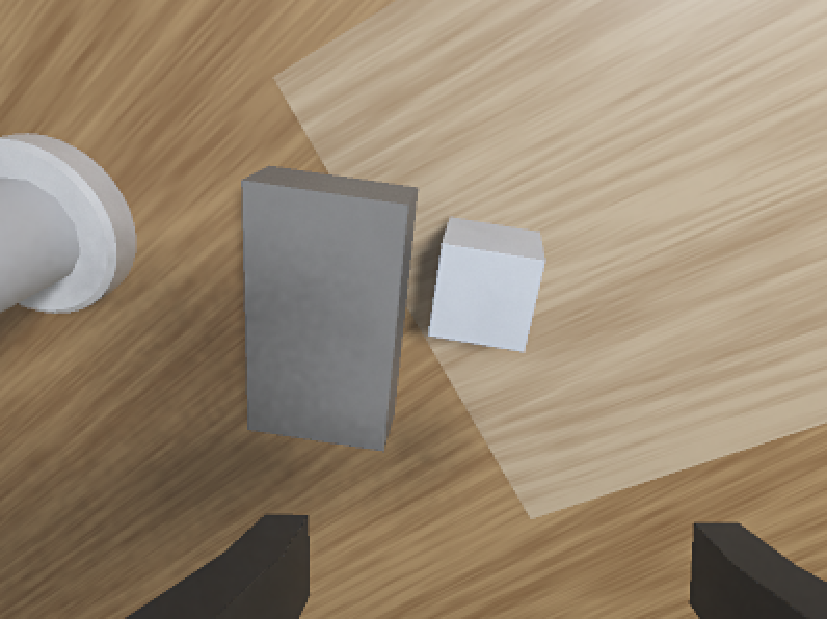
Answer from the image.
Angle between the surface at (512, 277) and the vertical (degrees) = 90
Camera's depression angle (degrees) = 65
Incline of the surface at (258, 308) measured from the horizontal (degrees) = 0
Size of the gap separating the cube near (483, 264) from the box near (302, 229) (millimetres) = 16
